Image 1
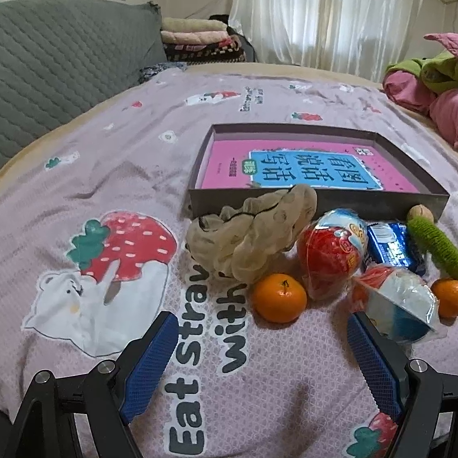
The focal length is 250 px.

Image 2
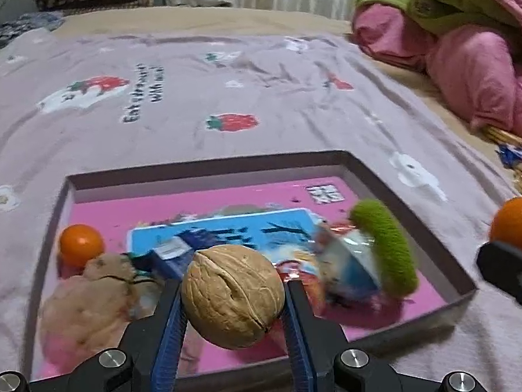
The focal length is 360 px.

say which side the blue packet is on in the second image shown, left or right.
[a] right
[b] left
[b]

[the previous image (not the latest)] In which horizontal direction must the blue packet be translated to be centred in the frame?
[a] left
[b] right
[a]

